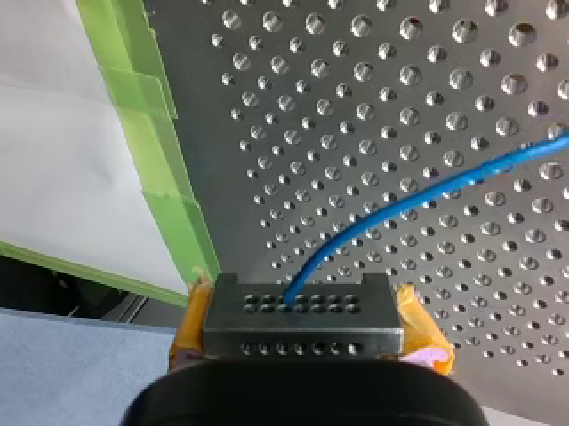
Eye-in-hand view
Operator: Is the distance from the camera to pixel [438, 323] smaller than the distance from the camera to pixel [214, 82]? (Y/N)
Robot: N
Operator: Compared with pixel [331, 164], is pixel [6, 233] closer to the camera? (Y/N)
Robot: N
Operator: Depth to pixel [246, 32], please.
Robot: Close to 9.6 in.
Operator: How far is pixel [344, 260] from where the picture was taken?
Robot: I'd estimate 12.9 in.
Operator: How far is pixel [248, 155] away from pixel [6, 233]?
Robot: Somewhere around 13.5 in.
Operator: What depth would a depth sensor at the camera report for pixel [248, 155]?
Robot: Somewhere near 11.7 in.
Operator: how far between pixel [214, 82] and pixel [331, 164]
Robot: roughly 2.8 in
